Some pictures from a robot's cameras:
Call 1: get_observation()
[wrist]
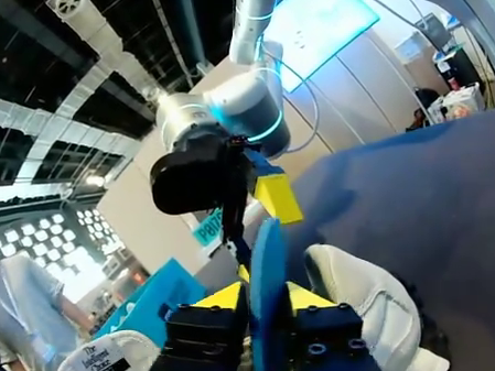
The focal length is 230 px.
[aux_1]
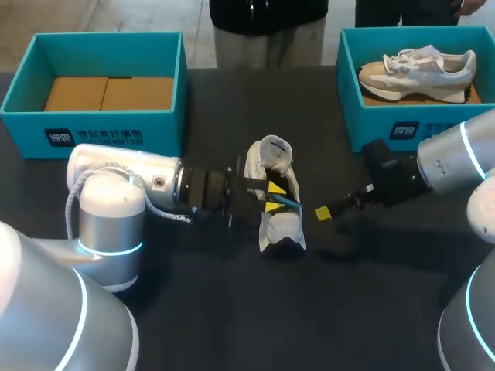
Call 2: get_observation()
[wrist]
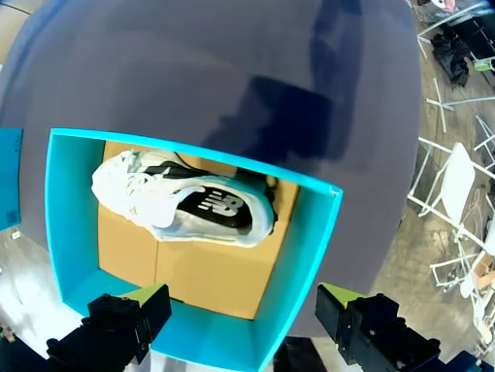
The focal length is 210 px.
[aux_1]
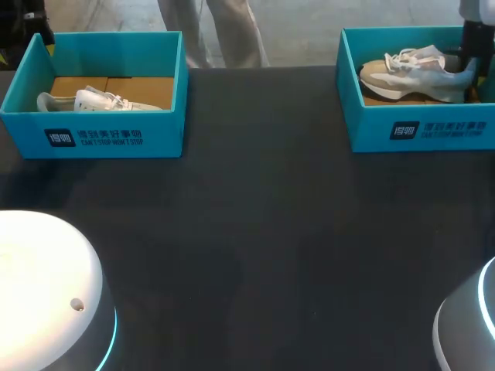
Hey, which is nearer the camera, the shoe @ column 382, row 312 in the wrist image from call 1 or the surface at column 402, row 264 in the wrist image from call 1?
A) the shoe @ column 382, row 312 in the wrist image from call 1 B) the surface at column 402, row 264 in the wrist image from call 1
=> A
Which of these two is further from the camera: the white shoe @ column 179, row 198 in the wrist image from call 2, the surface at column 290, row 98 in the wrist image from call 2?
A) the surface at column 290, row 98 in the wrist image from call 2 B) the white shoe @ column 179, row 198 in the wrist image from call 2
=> A
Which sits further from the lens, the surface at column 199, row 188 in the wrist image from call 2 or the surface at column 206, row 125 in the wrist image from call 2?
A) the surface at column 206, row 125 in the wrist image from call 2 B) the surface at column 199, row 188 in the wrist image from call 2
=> A
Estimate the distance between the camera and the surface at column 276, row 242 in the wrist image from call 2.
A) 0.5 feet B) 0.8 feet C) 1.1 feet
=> C
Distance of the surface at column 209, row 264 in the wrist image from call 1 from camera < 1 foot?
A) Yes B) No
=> B
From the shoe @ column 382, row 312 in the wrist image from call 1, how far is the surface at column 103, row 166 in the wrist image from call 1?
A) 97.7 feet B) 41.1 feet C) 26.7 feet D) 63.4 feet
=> C
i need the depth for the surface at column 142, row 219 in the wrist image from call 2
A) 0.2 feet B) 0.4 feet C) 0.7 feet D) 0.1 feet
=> C
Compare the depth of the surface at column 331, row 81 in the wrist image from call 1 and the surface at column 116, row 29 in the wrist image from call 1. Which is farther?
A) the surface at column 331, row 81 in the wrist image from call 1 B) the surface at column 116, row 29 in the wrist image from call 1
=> B
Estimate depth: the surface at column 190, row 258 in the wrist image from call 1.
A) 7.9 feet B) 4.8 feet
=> A
